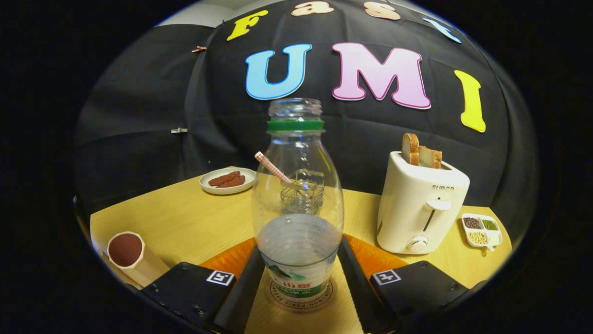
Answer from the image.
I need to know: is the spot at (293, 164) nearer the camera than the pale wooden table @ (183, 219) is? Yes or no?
yes
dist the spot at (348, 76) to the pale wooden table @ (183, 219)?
Roughly 0.669 meters in a straight line.
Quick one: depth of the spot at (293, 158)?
I'd say 0.085 meters.
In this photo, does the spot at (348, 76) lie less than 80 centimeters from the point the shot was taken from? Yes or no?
yes
